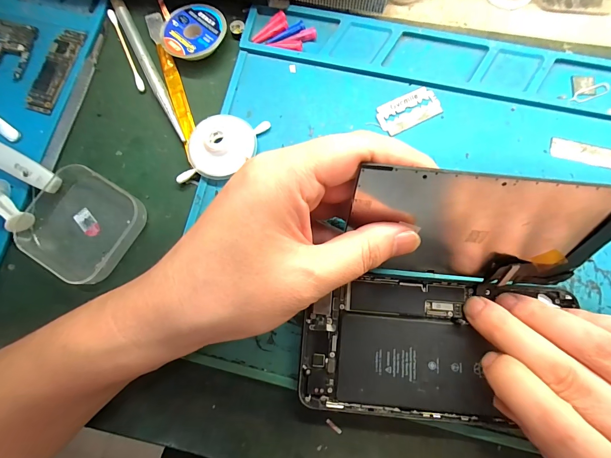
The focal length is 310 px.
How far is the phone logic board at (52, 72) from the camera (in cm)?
21.4
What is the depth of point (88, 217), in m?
0.186
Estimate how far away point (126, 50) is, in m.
0.217
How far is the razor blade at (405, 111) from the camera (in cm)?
20.5
